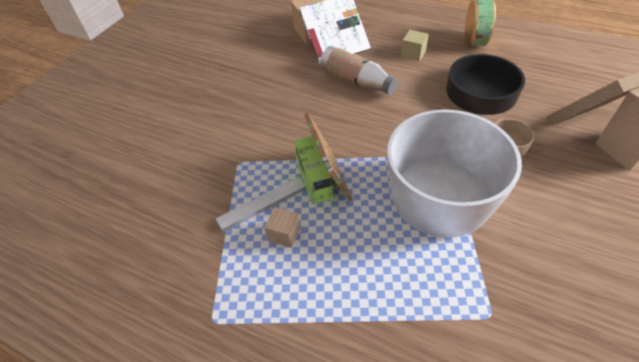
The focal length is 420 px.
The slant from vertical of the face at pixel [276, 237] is 0°.
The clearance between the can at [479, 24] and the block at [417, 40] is 7.7 cm.
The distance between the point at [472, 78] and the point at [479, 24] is 9.6 cm.
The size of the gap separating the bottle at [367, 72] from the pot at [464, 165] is 13.6 cm.
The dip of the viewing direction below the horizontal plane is 51°.
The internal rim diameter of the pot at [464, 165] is 15.1 cm.
